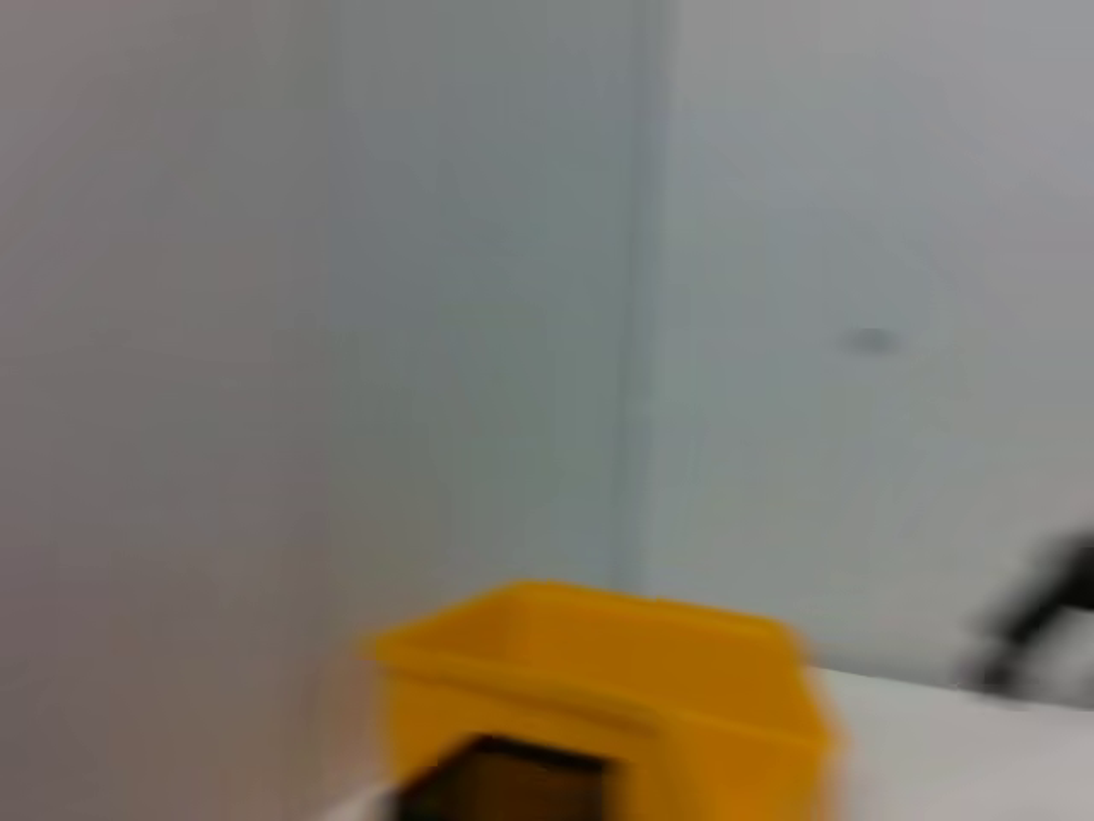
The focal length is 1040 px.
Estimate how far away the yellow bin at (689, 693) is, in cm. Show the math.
Physical span ≈ 23.9 cm
Edges: (383, 669), (830, 741)
Span in the image = √((830 − 383)² + (741 − 669)²) = 453 px
Distance from the camera = focal length × physical span / span in the image = 1040 × 23.9 / 453 = 54.9 cm
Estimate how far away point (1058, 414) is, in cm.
75.1
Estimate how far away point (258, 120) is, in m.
0.514
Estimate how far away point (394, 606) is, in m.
0.633
